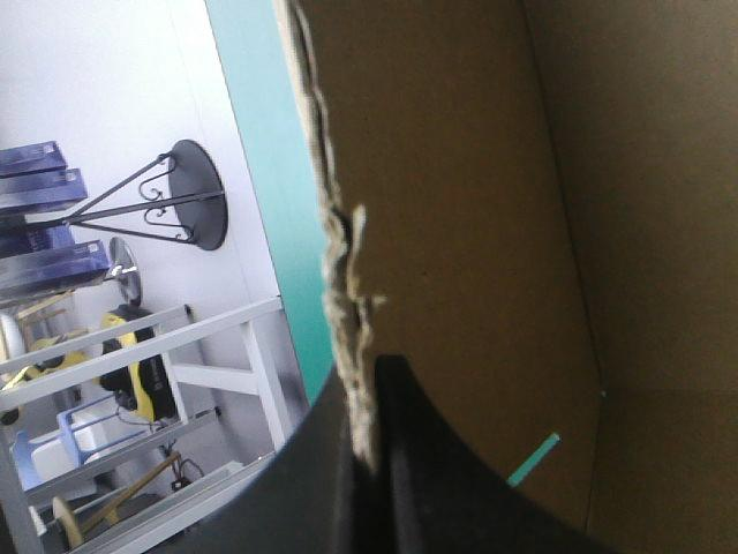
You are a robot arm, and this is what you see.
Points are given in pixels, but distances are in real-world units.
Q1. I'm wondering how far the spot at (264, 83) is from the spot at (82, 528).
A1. 3.59 meters

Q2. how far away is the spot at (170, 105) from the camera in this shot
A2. 2.58 meters

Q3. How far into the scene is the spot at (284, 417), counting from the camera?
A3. 2.66 meters

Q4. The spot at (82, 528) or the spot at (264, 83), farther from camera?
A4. the spot at (82, 528)

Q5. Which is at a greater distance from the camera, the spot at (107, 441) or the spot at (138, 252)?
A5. the spot at (107, 441)

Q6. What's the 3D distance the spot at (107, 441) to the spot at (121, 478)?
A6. 0.28 meters

